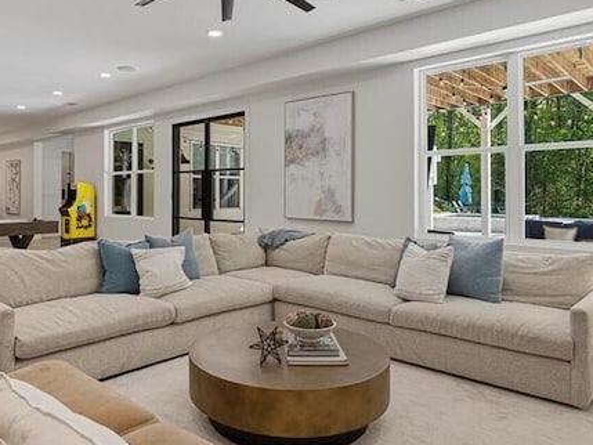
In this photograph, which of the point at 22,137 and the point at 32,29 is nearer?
the point at 32,29

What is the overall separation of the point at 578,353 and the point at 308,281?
2.01 m

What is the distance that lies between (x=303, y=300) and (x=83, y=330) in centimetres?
180

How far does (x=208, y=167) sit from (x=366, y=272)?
360 centimetres

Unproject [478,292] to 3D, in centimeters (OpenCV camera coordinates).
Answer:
(129, 49, 376)

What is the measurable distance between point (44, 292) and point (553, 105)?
14.5 feet

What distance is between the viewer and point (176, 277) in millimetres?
3831

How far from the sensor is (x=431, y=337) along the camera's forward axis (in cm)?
351

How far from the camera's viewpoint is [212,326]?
381 centimetres

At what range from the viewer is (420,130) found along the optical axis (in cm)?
520

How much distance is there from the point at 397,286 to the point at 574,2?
2491 mm

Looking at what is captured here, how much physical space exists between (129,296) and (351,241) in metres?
2.10

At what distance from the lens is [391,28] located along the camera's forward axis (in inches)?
188

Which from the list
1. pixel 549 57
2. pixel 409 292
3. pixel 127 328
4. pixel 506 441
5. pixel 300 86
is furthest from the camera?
pixel 300 86

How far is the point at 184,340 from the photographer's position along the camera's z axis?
3.61 meters

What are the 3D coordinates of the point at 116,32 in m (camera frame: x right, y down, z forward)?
(-1.80, -1.90, 4.66)

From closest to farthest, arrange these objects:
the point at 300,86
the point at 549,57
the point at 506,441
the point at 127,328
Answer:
1. the point at 506,441
2. the point at 127,328
3. the point at 549,57
4. the point at 300,86

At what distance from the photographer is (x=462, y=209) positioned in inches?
200

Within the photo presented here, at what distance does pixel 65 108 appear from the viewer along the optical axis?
8.56m

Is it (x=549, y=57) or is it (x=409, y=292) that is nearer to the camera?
(x=409, y=292)

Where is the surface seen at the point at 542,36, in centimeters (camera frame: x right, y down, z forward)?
(206, -158, 434)

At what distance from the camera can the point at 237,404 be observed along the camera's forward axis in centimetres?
232

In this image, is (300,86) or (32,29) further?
(300,86)
